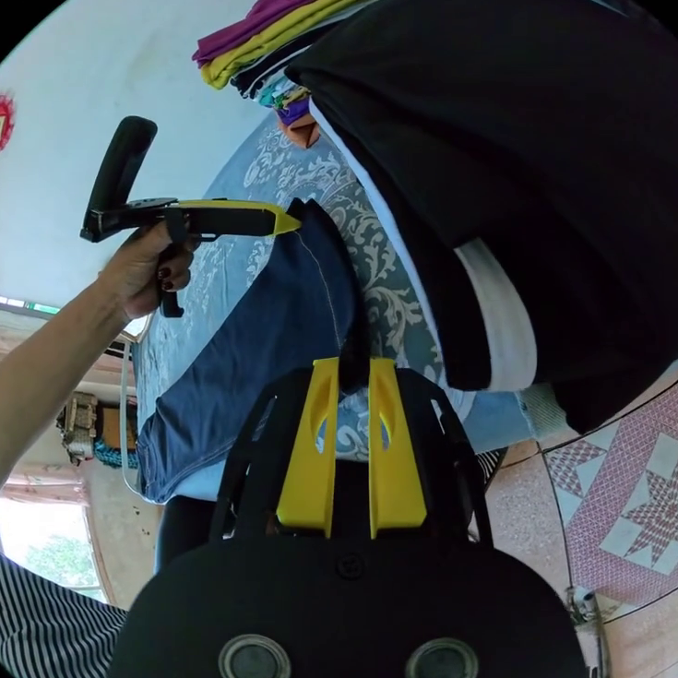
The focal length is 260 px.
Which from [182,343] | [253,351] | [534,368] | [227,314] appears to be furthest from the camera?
[182,343]

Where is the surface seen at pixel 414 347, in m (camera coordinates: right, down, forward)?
(0.098, 0.010, 0.329)

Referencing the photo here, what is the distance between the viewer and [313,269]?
477 mm

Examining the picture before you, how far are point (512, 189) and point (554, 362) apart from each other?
89 millimetres

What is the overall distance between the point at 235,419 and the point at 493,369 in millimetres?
600

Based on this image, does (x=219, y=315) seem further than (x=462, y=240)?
Yes

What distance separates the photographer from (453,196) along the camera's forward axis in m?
0.117

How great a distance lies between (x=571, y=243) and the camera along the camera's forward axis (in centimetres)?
8.8

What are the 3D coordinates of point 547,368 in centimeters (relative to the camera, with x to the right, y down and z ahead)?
(10.6, 1.2, 10.6)

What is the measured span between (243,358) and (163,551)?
2.810 ft

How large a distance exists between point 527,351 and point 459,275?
0.049m

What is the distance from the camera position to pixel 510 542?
78.8cm

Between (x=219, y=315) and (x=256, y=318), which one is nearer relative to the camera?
(x=256, y=318)

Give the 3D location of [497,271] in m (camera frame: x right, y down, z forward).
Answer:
(0.079, -0.036, 0.115)

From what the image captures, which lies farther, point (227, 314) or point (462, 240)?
point (227, 314)

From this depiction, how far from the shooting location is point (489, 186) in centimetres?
10.6

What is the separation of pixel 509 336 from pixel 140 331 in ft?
9.164

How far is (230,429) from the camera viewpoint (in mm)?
593

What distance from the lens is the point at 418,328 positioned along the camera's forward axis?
331 millimetres

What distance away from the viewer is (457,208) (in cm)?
11.4

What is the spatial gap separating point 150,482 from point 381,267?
1.768 m

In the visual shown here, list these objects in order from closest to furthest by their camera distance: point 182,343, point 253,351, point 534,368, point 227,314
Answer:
point 534,368 < point 253,351 < point 227,314 < point 182,343

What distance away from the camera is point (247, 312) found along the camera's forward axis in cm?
63.5
